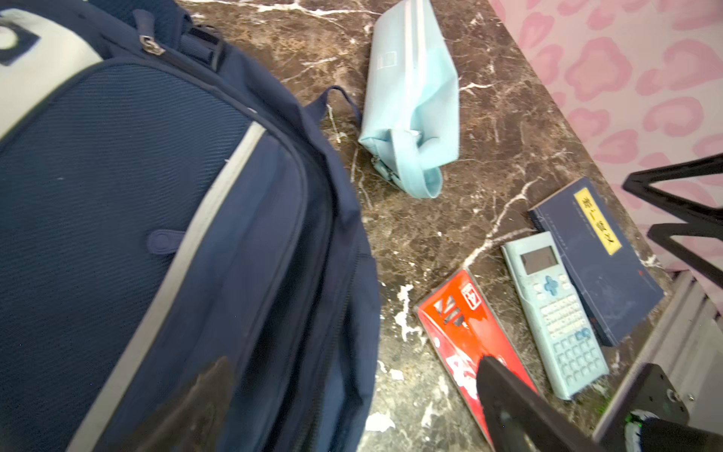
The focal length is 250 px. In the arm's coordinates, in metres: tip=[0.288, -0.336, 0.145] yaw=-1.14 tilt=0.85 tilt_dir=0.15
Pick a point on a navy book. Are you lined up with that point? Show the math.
Navy book: pixel (594, 251)
Going straight down, the gripper lands at: (318, 354)
Error right in the image ≈ 0.393 m
Error up in the image ≈ 0.100 m
Image right, in the arm's axes = (cos(yaw), sin(yaw)) = (cos(-1.14), sin(-1.14)) = (0.418, -0.909)
Image up, in the arm's axes = (-sin(yaw), cos(yaw)) = (0.909, 0.418)
Move = error right × image right + error up × image up = 0.393 × (0.418, -0.909) + 0.100 × (0.909, 0.418) = (0.255, -0.315) m
Goal = tip + move = (0.288, -0.336) + (0.255, -0.315) = (0.543, -0.651) m
Length of the move = √(0.255² + (-0.315)²) = 0.405 m
Lined up (within 0.02 m)? 0.405 ≥ 0.02, so no
